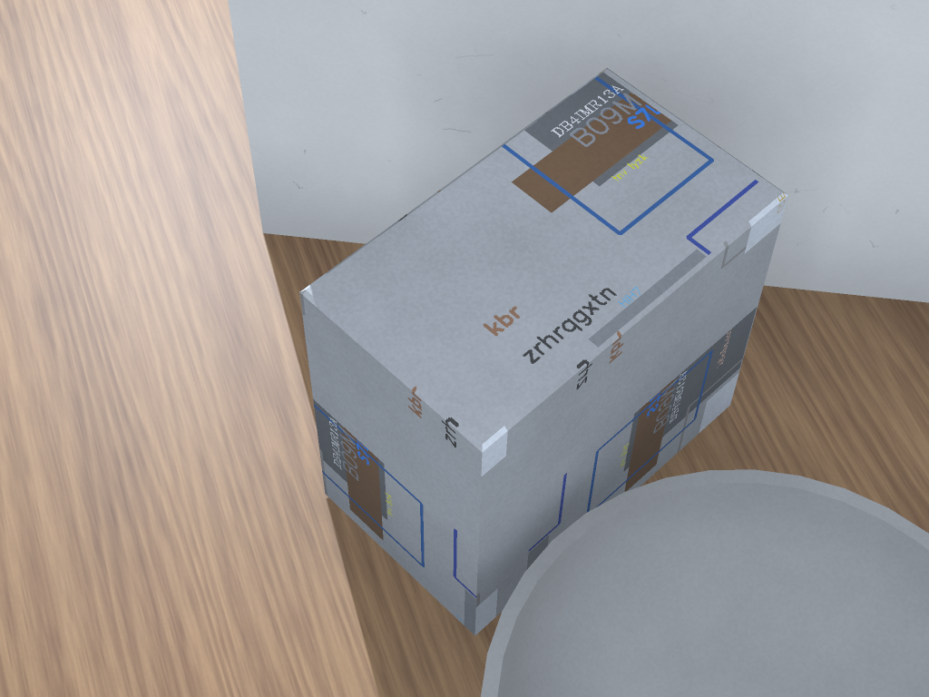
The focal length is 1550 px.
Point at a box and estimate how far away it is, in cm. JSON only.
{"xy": [536, 338], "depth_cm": 27.1}
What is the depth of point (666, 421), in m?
0.32
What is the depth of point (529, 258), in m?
0.28
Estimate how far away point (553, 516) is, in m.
0.31
